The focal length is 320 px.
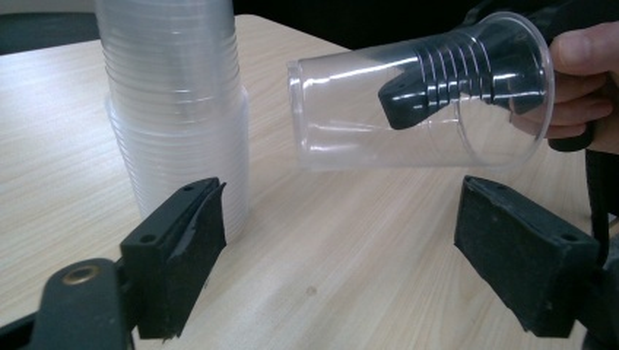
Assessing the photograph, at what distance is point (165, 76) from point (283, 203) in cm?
13.6

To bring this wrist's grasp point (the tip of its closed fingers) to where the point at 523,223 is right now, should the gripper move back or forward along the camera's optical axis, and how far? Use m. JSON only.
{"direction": "back", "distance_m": 0.049}

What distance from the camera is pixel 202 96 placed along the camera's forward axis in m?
0.143

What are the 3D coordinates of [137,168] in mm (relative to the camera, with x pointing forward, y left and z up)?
(164, 89, 3)

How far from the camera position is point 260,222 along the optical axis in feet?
0.746

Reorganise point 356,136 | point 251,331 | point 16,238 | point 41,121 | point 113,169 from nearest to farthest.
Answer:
point 356,136, point 251,331, point 16,238, point 113,169, point 41,121

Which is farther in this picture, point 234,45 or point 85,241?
point 85,241

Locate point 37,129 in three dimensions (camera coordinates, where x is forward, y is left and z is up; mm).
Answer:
(272, 235, 39)

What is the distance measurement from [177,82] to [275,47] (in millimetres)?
398

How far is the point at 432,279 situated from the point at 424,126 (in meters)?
0.126

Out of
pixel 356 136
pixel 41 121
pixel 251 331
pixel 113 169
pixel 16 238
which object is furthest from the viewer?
pixel 41 121

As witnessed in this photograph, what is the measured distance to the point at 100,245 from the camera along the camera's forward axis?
0.644 ft

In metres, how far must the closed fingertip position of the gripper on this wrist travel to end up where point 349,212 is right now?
0.139

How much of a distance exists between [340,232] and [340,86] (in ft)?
0.417

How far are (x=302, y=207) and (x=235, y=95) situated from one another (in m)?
0.111

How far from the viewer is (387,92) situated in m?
0.128

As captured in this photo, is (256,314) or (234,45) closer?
(234,45)

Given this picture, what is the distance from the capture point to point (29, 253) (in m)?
0.186

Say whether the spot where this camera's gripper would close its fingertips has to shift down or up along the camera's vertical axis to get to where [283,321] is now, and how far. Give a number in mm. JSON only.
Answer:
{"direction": "down", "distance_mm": 76}

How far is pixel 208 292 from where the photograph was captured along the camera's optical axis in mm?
183

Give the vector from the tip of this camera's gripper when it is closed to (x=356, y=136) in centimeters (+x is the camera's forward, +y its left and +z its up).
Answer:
(2.4, -1.0, 2.3)

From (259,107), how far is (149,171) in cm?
20.4

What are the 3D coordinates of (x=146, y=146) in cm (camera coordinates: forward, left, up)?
(15.2, 7.8, 1.3)

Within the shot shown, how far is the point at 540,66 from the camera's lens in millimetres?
119

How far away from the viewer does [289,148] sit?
0.301 meters

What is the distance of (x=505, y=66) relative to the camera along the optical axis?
12.2 centimetres
